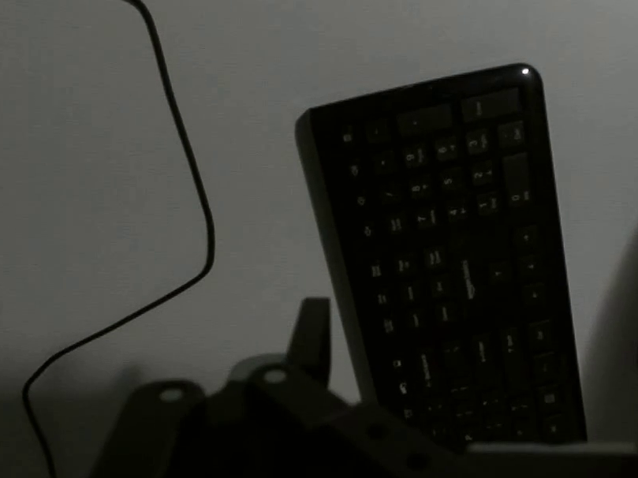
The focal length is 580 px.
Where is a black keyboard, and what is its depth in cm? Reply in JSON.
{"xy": [427, 154], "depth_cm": 34.6}
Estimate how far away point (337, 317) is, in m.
0.398
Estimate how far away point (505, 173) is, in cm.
34.9
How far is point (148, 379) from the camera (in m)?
0.420
